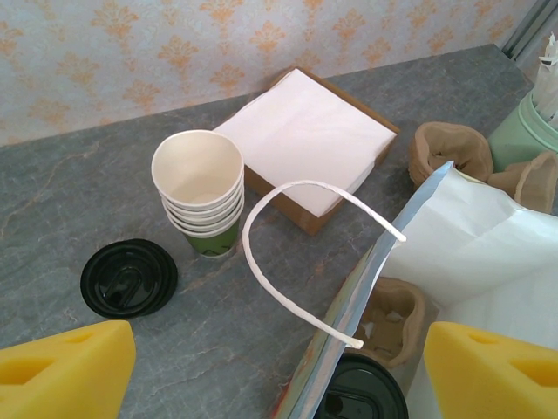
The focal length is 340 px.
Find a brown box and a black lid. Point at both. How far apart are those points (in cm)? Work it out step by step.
Brown box: pixel (295, 213), depth ≈ 47.8 cm
Black lid: pixel (131, 277), depth ≈ 39.9 cm
Gap in the image plane ≈ 20.9 cm
Depth gap = 47.8 - 39.9 = 7.9 cm
Straight-line distance = √(gap in the image plane² + depth gap²) = √(20.9² + 7.9²) = 22.3 cm
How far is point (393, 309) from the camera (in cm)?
41.7
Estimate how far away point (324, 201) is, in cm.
46.0
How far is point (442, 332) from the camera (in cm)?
8.5
